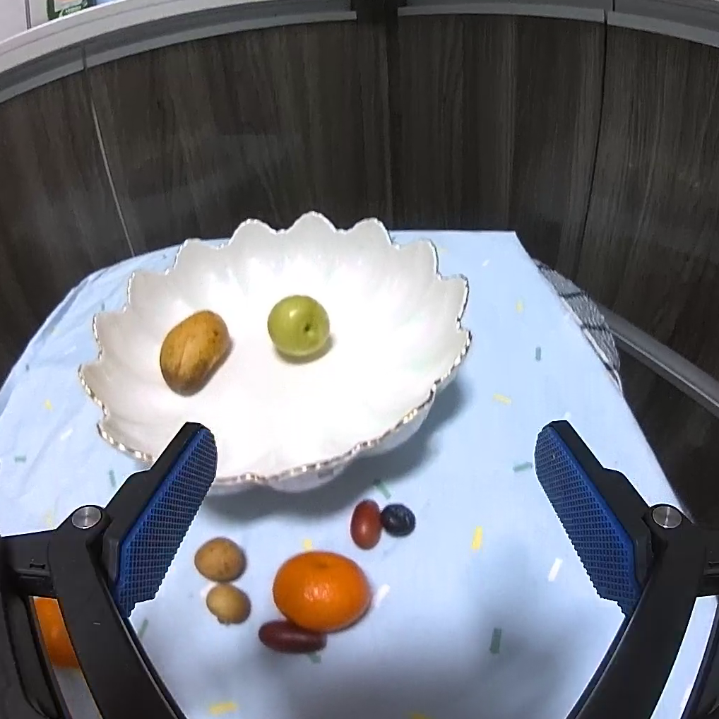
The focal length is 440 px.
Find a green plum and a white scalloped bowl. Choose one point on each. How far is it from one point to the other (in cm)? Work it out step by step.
Green plum: pixel (296, 322), depth ~ 32.1 cm
White scalloped bowl: pixel (288, 424), depth ~ 29.1 cm
Offset in the image plane ~ 7.0 cm
Depth offset = 32.1 - 29.1 = 3.0 cm
Distance = sqrt(offset in the image plane**2 + depth offset**2) = sqrt(7.0**2 + 3.0**2) = 7.6 cm
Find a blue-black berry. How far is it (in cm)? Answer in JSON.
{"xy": [397, 520], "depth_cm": 22.1}
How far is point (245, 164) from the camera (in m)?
0.59
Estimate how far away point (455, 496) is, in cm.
24.3
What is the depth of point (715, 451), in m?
0.35
